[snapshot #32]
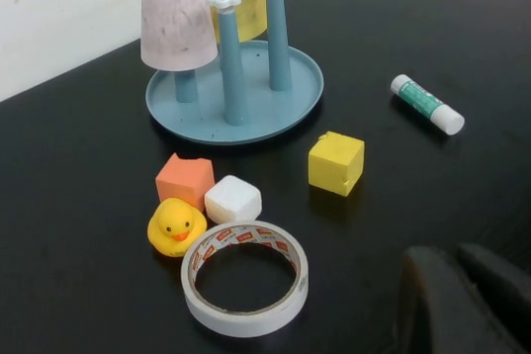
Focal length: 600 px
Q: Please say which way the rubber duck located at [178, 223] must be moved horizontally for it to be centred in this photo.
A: Right
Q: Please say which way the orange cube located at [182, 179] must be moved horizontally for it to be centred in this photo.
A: Right
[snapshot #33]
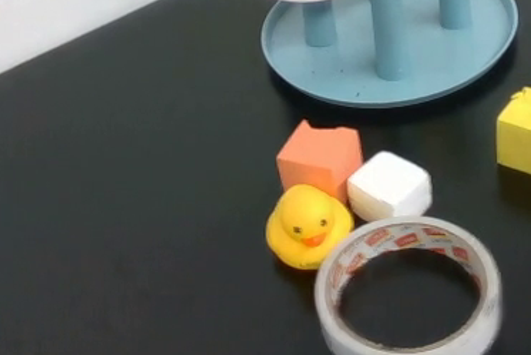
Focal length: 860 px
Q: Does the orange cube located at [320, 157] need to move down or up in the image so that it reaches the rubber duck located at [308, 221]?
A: Down
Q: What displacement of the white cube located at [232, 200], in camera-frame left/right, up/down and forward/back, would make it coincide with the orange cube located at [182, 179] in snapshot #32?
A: 4.2 centimeters to the left, 1.6 centimeters up, 1.5 centimeters forward
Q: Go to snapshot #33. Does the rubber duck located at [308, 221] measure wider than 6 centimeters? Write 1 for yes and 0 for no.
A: 0
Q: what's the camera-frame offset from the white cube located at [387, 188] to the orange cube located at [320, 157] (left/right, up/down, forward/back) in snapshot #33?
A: 3.8 centimeters to the left, 1.6 centimeters up, 1.6 centimeters forward
